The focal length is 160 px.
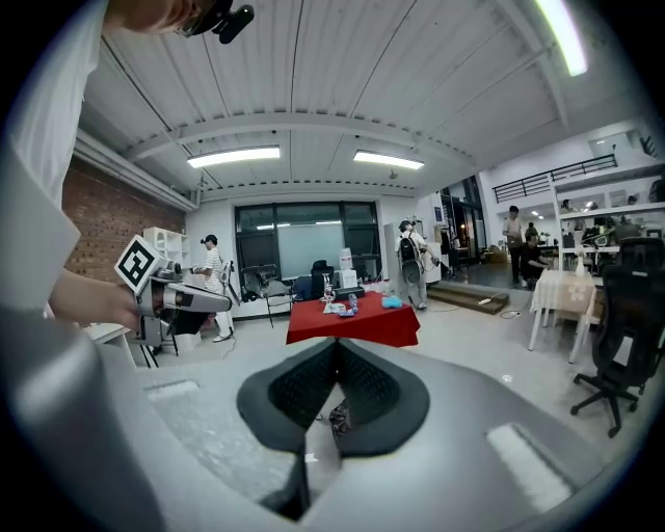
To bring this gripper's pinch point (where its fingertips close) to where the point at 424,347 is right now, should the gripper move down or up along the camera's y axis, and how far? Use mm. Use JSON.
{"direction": "down", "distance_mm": 949}

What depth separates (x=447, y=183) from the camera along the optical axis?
301.0 centimetres

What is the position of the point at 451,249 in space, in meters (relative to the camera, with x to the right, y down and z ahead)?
(3.483, -0.386, 4.070)

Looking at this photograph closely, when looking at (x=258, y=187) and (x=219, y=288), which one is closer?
(x=219, y=288)

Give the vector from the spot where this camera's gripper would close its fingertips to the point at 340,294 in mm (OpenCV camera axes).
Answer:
(54, 220, 1225)

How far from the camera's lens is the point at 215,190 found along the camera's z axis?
9.389 ft

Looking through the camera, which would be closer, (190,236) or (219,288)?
(219,288)

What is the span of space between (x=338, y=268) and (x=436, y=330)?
2595mm

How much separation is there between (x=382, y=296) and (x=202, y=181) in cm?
301.7

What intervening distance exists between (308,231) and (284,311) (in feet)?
6.414

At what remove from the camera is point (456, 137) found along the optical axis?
1.772 m

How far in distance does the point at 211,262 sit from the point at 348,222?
317.0cm

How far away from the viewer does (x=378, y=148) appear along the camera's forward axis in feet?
7.321

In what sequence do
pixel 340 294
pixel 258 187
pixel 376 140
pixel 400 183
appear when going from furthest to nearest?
pixel 400 183
pixel 258 187
pixel 376 140
pixel 340 294

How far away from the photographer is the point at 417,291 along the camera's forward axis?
2722 millimetres

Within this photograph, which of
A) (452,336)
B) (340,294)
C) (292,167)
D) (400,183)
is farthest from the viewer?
(400,183)

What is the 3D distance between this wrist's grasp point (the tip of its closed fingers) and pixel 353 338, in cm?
87.7

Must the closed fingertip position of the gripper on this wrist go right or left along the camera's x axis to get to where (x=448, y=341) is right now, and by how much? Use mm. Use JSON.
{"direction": "right", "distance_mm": 1407}

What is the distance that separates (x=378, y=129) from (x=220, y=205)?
343.3 cm

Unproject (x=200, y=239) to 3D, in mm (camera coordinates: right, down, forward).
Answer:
(-2996, -519, 2857)

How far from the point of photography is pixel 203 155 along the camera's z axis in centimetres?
134.8

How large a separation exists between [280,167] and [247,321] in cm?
315.0

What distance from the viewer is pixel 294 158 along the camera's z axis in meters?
2.351

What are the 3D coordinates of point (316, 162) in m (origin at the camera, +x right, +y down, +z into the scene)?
(-0.333, -1.817, 2.563)

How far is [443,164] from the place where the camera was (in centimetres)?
262.1

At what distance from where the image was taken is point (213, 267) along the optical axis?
229.6 cm
